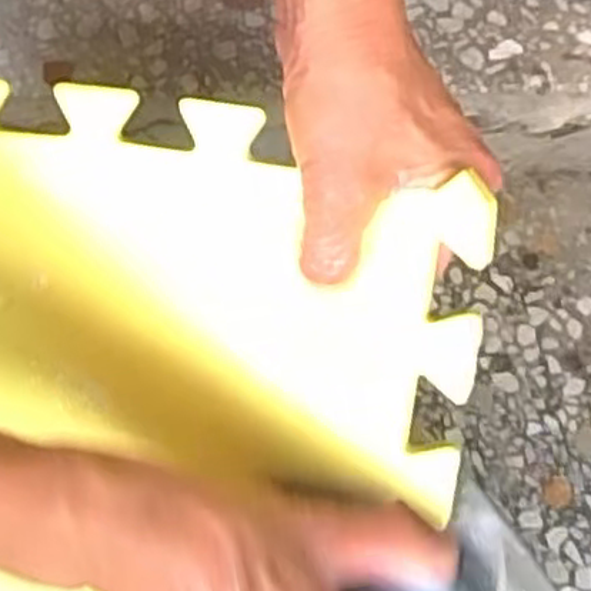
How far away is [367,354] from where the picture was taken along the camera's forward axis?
356mm

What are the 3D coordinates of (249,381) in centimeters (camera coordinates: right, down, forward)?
(-1.9, 3.5, 38.2)

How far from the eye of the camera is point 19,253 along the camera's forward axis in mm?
373

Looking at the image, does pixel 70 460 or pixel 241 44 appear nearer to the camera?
pixel 70 460

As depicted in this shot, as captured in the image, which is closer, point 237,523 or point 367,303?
point 237,523

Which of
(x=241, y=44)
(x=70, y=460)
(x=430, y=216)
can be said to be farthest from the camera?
(x=241, y=44)

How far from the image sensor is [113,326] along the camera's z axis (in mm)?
381

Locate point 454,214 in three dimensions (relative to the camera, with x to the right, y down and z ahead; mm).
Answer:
(54, -28, 326)

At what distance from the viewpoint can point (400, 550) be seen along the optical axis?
13.32 inches

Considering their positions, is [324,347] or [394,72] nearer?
[394,72]

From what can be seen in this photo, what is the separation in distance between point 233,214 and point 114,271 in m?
0.060

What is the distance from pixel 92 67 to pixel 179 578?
0.267 meters

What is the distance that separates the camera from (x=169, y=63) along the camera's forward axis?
463 mm

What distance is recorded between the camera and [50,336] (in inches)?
15.05

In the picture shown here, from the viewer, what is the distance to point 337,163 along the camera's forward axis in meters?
0.314

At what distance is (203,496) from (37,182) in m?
0.143

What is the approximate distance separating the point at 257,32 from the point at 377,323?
0.196 metres

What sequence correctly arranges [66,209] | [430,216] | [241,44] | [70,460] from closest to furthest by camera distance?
[70,460], [430,216], [66,209], [241,44]

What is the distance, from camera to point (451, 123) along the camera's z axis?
0.324 meters

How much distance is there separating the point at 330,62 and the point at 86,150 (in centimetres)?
10.9

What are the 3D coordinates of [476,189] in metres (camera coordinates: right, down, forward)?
(0.060, -0.036, 0.319)

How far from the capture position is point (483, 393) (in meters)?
0.549

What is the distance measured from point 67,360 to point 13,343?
0.024m
